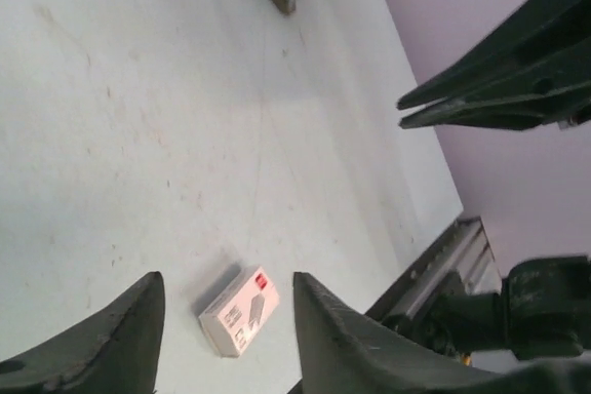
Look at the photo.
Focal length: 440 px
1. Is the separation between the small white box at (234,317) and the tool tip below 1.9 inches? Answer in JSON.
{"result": false}
